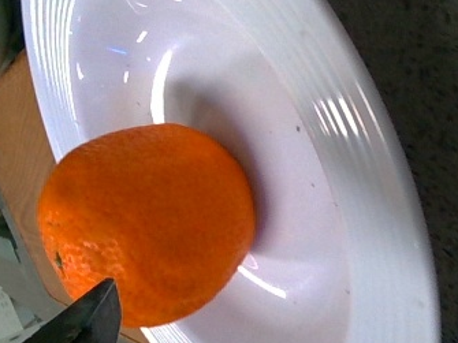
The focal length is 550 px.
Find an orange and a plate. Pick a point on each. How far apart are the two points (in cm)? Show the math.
Orange: pixel (145, 208), depth ≈ 16.8 cm
Plate: pixel (170, 10), depth ≈ 17.8 cm
Gap across the image ≈ 6.5 cm
Depth gap = 17.8 − 16.8 = 1.0 cm
Total distance = √(gap across the image² + depth gap²) = √(6.5² + 1.0²) = 6.6 cm
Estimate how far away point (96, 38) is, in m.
0.205
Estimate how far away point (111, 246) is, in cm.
16.6
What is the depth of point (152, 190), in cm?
17.2
